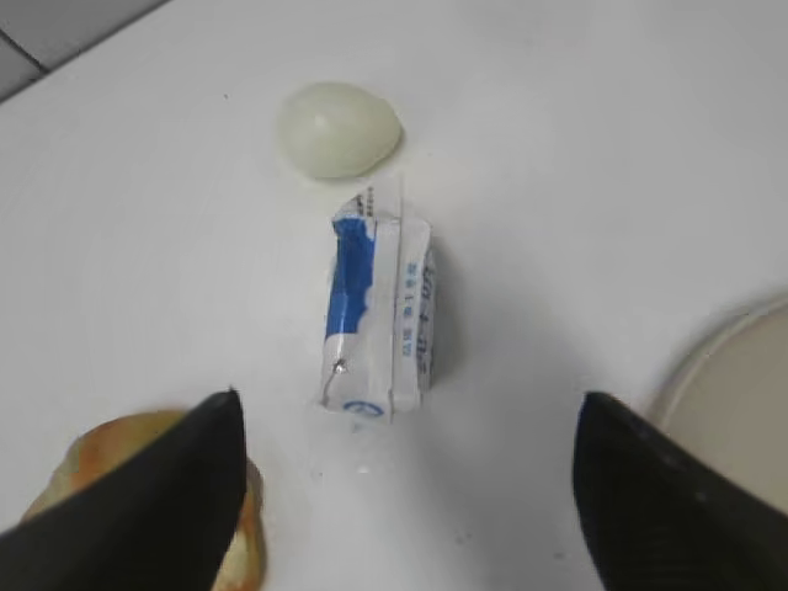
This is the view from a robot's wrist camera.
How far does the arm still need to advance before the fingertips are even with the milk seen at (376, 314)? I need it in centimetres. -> Looks like 8.3 centimetres.
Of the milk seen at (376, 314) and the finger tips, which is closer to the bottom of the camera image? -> The finger tips are closer to the bottom edge than the milk seen at (376, 314).
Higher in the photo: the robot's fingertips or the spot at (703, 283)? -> The spot at (703, 283) is higher in the photo.
